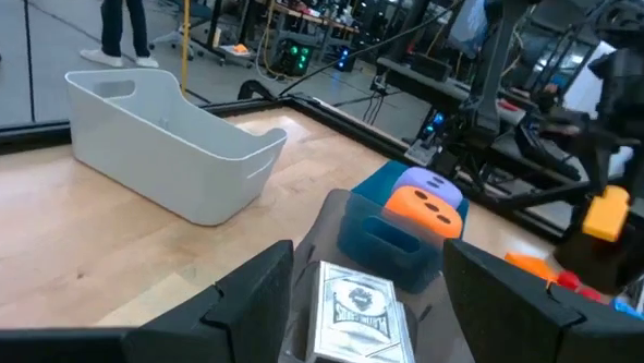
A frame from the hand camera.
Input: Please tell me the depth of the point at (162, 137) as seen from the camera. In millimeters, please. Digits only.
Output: 309
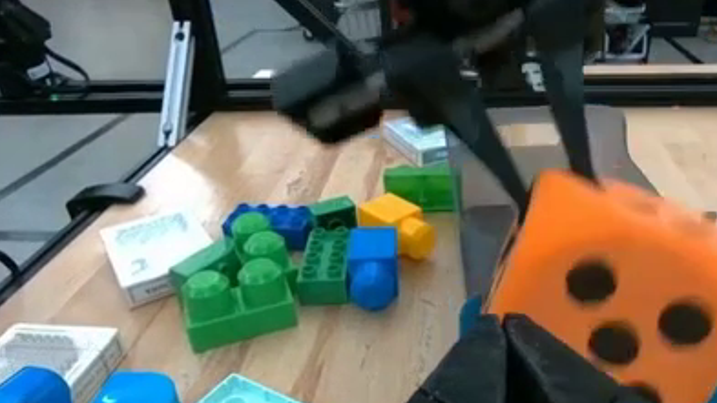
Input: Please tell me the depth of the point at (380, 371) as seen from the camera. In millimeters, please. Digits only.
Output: 328
